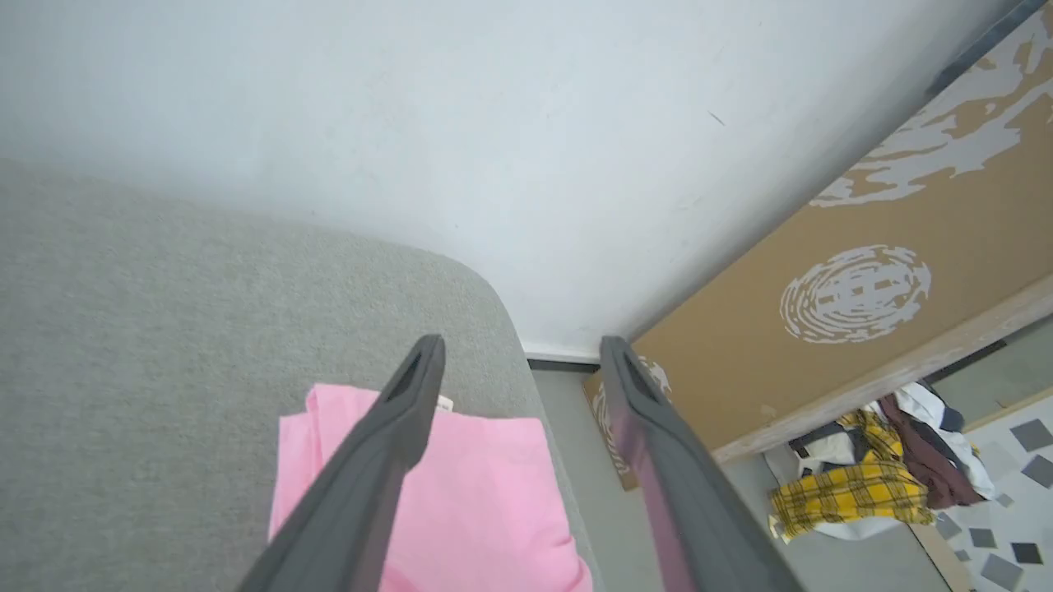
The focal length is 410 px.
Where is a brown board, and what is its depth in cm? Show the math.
Pixel: (905, 238)
Endpoints: (841, 176), (962, 323)
Size in the image = √((962 − 841)² + (323 − 176)²) = 190 px
Physical size ≈ 21.9 cm
Depth = focal length × physical size / size in the image = 410 × 21.9 / 190 = 47.3 cm
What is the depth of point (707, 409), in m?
0.665
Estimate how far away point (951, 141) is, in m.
0.434
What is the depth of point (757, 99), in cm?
48.2
